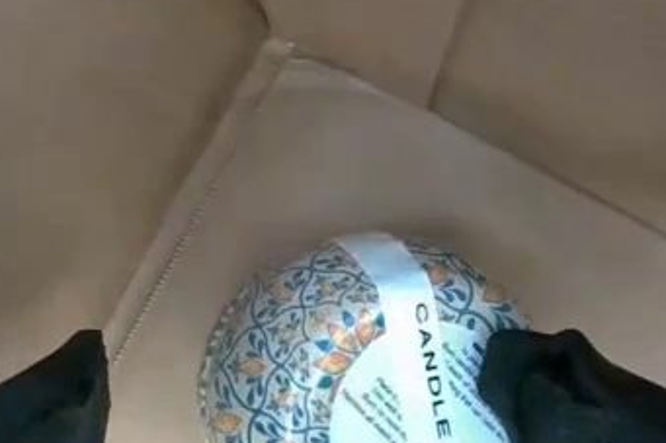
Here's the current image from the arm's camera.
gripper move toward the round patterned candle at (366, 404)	0.7 cm right, 0.5 cm down, 0.4 cm back
